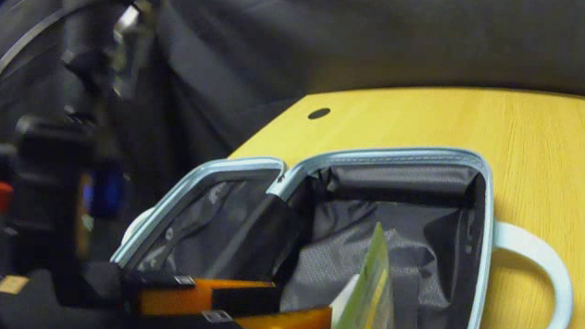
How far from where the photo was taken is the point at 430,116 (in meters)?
0.474

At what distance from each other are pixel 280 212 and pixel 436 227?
0.567 ft

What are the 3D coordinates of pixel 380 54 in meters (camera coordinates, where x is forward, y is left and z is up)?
(0.567, -0.169, 0.269)

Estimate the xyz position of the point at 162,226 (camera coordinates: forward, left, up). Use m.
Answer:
(0.442, 0.217, -0.103)

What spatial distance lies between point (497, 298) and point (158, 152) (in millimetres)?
905

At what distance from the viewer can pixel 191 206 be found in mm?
478

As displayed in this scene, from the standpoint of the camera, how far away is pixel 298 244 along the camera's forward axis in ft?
1.103

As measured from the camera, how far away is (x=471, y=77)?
0.505m

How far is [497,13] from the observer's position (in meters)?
0.387

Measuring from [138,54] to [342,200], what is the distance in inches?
26.46

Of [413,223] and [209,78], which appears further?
[209,78]

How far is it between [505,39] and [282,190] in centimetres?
51.2

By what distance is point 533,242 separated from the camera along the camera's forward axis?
0.597 ft

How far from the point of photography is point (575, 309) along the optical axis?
0.135 metres

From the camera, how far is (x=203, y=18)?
2.318ft

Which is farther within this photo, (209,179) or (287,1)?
(287,1)

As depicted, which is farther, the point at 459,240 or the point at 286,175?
the point at 286,175

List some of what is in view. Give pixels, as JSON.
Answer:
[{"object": "white-and-green tube", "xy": [365, 319]}, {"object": "suitcase", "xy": [476, 263]}]
